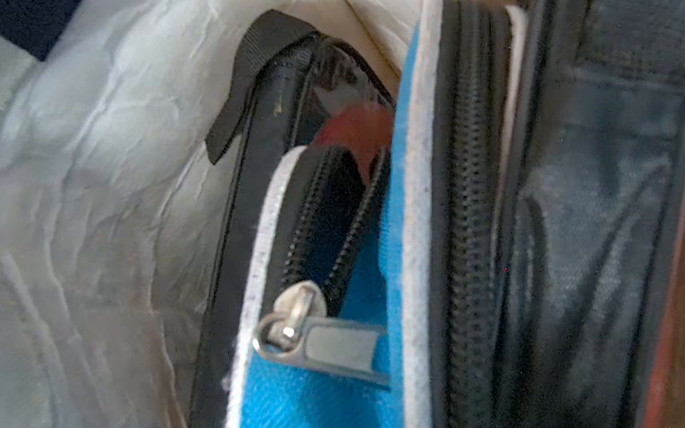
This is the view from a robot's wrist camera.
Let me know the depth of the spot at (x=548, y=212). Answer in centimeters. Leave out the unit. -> 8.2
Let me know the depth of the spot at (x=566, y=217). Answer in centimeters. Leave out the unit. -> 8.2
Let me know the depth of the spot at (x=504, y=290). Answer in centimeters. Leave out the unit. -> 8.3
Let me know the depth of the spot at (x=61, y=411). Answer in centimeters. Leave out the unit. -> 15.2
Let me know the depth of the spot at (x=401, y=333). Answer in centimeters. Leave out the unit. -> 8.3
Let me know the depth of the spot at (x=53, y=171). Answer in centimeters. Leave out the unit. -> 19.2
